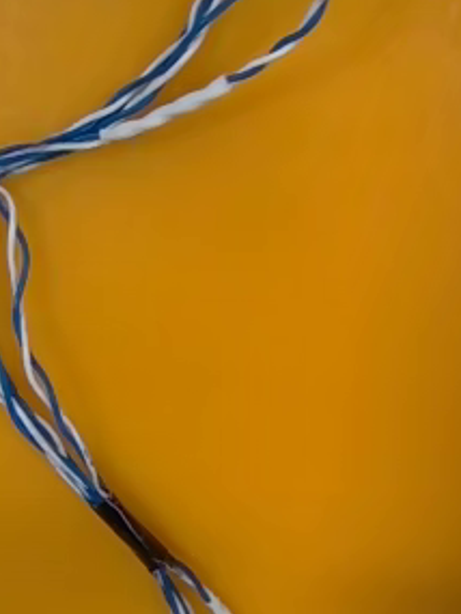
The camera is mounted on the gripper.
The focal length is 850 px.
Depth of the spot at pixel (304, 406) from the viewer? Say it as you would aloud. -> sixteen centimetres
Depth reading at the spot at pixel (128, 339)? Say it as you would aloud. -> sixteen centimetres
So how far away from us is the spot at pixel (7, 576) in this picture? Say it as you would aloud. -> seventeen centimetres
From this vantage point, how far off is the spot at pixel (121, 571)? Say it as you would aloud. -> seventeen centimetres
please estimate depth for the spot at pixel (171, 565)
Say it as you would aloud. -> sixteen centimetres
Depth of the spot at pixel (85, 382) from the viewer? Say it as you would aloud. -> sixteen centimetres
